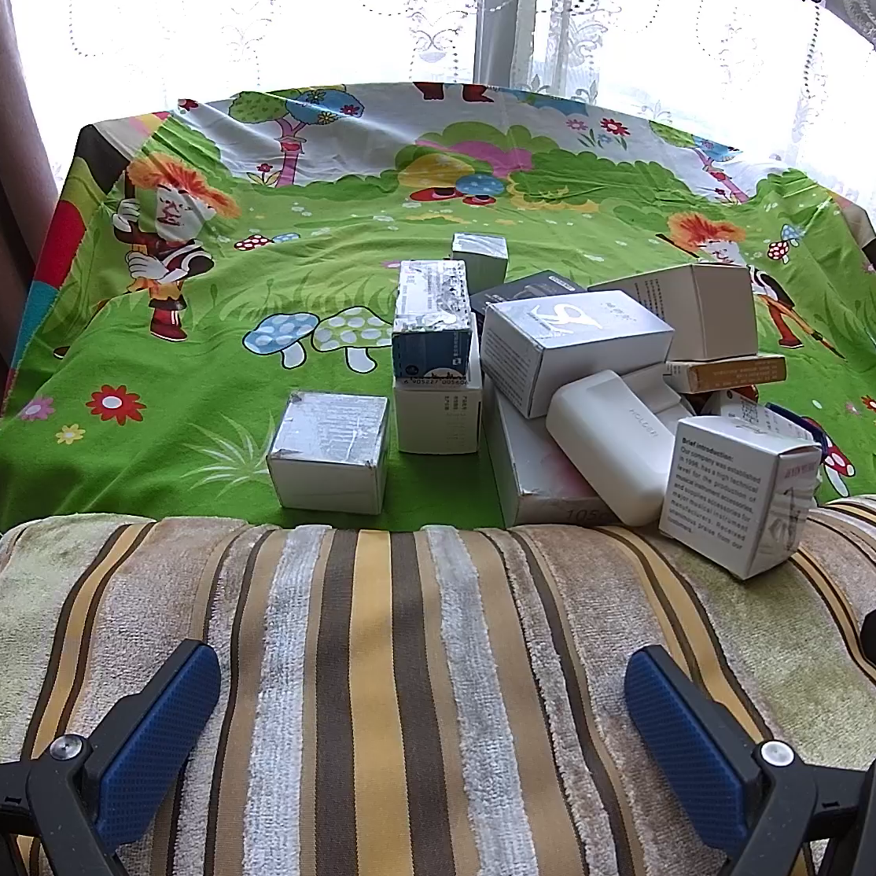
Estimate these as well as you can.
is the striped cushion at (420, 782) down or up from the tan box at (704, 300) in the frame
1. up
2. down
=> 2. down
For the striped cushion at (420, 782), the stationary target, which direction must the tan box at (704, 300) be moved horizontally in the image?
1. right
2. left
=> 2. left
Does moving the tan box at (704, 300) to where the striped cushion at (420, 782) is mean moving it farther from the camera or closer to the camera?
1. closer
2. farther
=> 1. closer
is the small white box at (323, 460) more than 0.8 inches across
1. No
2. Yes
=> 2. Yes
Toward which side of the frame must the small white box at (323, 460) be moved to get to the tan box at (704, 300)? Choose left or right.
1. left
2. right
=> 2. right
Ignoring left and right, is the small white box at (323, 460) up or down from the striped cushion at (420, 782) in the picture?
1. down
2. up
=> 2. up
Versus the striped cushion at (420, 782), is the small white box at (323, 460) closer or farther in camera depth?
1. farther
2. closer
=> 1. farther
